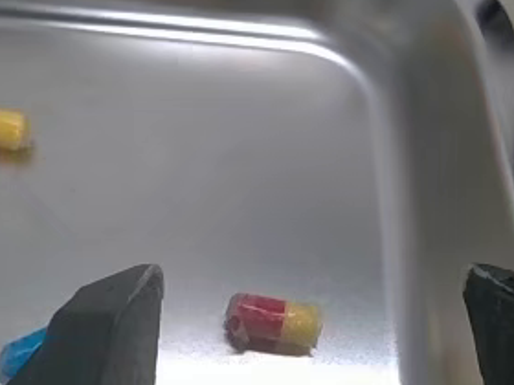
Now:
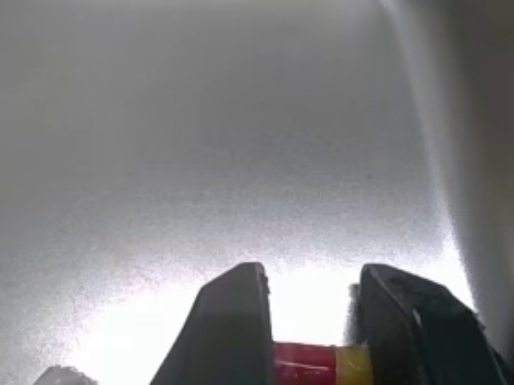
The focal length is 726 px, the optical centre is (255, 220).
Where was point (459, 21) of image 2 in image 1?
[413, 106]
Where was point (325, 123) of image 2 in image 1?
[310, 164]
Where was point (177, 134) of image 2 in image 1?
[204, 158]
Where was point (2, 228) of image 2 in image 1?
[75, 204]
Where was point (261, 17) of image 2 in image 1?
[273, 87]
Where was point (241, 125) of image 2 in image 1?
[250, 158]
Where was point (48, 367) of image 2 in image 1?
hidden
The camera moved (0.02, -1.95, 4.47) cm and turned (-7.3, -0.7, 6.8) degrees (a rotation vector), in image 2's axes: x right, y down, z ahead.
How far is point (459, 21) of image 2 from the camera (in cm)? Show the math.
In image 1: (413, 106)
Lens distortion: small
Corrected for the turn = (413, 106) rotated by (7.3, 0.7, -6.8) degrees = (407, -11)
Shift in x = 407 − 459 = -52 px
Pixels from centre = 407 − 255 = 152 px
Depth = (focal length × move right − pixels from centre × move ahead) / shift = (726 × 0.02 − 152 × 4.47) / (-52) = (14.52 − 679.44) / (-52) = -664.92 / (-52) = 12.8 cm
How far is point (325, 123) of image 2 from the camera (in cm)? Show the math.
In image 1: (310, 164)
Lens distortion: small
Corrected for the turn = (310, 164) rotated by (7.3, 0.7, -6.8) degrees = (307, 63)
Shift in y = 63 − 123 = -60 px
Pixels from centre = 63 − 220 = -157 px
Depth = (focal length × move down − pixels from centre × move ahead) / shift = (726 × (-1.95) − (-157) × 4.47) / (-60) = (-1415.7 − (-701.79)) / (-60) = -713.91 / (-60) = 11.9 cm
